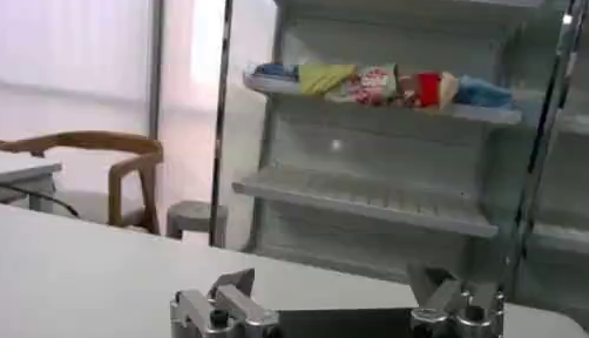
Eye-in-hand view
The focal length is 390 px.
The camera's distance to point (415, 95) comes out to one thousand one hundred sixty-five millimetres.
The camera's distance to point (547, 81) comes out to one thousand twenty-one millimetres.
The camera sees point (162, 241) at a depth of six hundred sixty-six millimetres.
Measured from the camera, point (518, 116) sits behind point (144, 309) by six hundred seventy-nine millimetres.
Looking through the camera, point (214, 208) is about one thousand three hundred sixteen millimetres away.
Measured from the camera, point (493, 189) is one thousand three hundred forty millimetres away.
